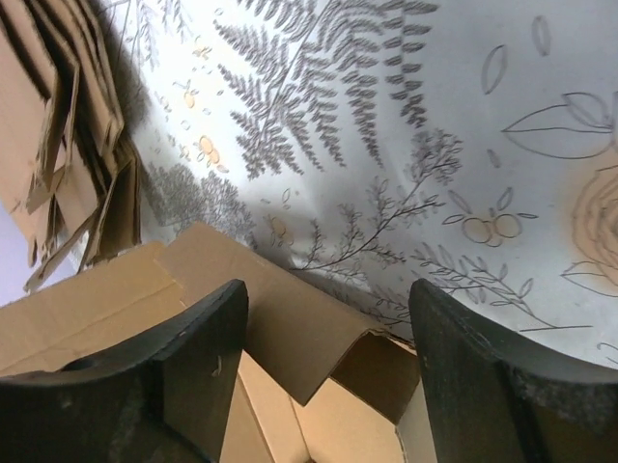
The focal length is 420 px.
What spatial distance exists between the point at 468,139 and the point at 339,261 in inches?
3.44

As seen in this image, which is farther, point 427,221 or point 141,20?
point 141,20

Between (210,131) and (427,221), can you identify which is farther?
(210,131)

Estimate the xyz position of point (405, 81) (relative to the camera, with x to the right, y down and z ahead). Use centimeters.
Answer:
(3.0, -4.6, 12.7)

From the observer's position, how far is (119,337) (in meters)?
0.197

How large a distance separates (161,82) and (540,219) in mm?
199

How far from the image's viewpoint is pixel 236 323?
5.05 inches

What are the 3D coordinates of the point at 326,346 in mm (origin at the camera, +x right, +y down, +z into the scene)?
(6, 37, 134)

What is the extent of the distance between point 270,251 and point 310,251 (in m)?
0.033

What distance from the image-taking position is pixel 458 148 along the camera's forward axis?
0.410 ft

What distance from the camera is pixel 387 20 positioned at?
0.403 feet

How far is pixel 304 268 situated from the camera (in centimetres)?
21.3

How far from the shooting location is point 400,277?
6.61 inches

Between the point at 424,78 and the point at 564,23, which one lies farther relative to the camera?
the point at 424,78

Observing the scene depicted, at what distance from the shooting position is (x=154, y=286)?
0.697 ft

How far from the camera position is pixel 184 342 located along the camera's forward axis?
8.9 centimetres

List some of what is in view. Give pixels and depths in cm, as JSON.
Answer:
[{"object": "box", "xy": [303, 329], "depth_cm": 14.1}]

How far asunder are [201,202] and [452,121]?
176mm
